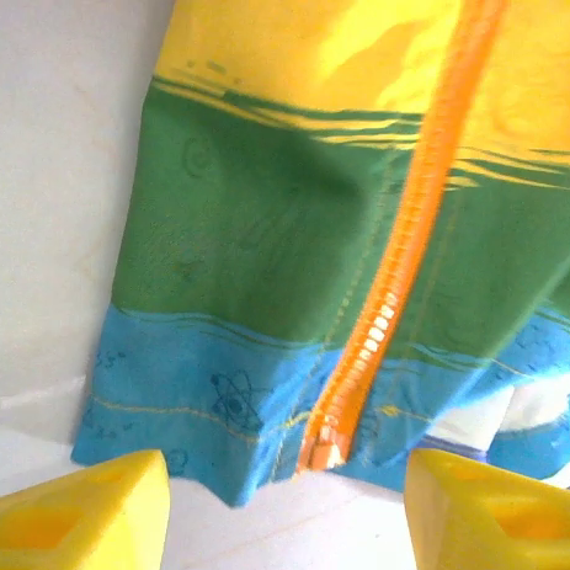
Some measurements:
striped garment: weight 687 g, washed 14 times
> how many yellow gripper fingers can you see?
there are two yellow gripper fingers.
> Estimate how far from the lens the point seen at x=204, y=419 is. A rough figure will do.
I'd say 13 cm.
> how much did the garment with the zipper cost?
can't tell from a photo
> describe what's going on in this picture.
a piece of clothing with yellow, green and blue bands and an orange zipper is lying on a pale, shiny surface. the yellow fingers of a gripper reach in from the bottom corners. the blue part has small doodles on it, including an atom symbol.
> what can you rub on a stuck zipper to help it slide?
a bit of candle wax or pencil graphite
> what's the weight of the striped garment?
687 g
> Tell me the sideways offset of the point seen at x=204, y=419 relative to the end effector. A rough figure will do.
Roughly 2 cm left for the point seen at x=204, y=419.
